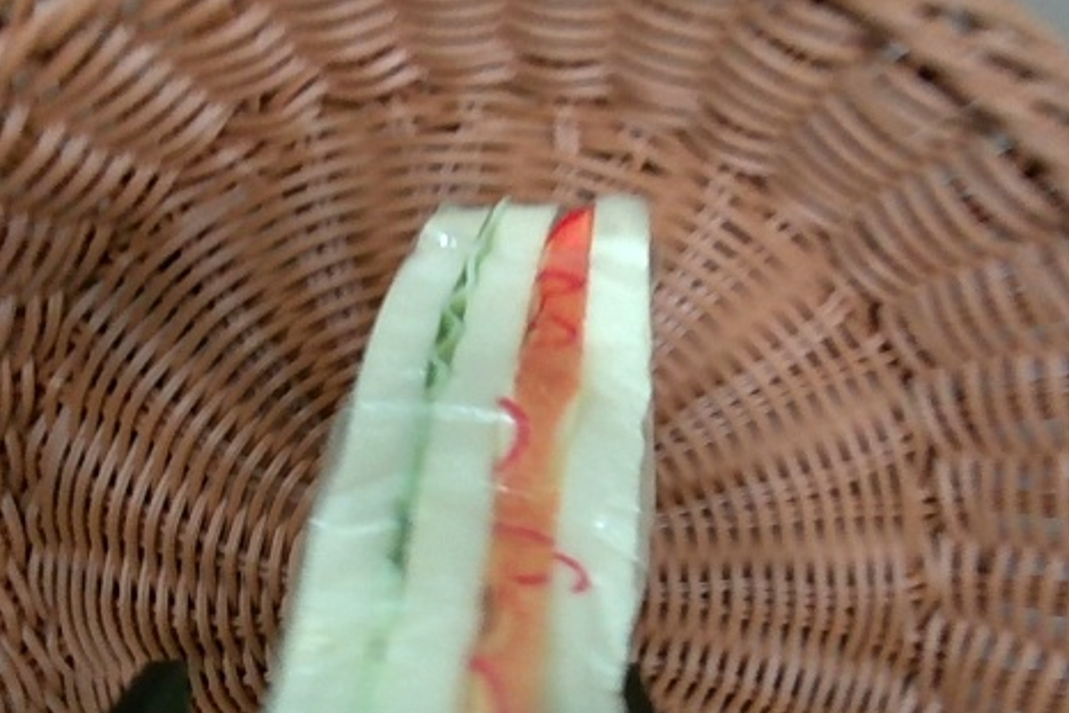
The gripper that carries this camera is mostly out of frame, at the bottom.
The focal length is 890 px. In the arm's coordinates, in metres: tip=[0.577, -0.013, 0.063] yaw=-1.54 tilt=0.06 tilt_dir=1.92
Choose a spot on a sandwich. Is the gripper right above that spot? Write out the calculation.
Sandwich: at (492, 533)
Spot straight below the gripper: (396, 693)
Offset right in the image: about 0.018 m
Offset up in the image: about 0.034 m
Image right, in the arm's axes = (cos(yaw), sin(yaw)) = (cos(-1.54), sin(-1.54)) = (0.031, -1.000)
Image up, in the arm's axes = (-sin(yaw), cos(yaw)) = (1.000, 0.031)
Move = offset right * image right + offset up * image up = 0.018 * (0.031, -1.000) + 0.034 * (1.000, 0.031) = (0.035, -0.017) m
Target = tip + move = (0.577, -0.013) + (0.035, -0.017) = (0.612, -0.030) m
Length of the move = sqrt(0.035^2 + (-0.017)^2) = 0.039 m
Lined up (within 0.02 m)? 0.039 >= 0.02, so no
